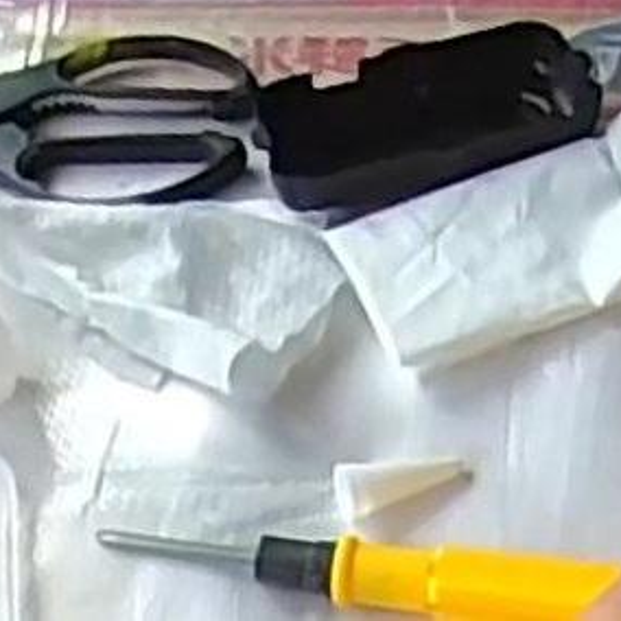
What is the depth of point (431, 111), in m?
0.506
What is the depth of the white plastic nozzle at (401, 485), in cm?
41.9
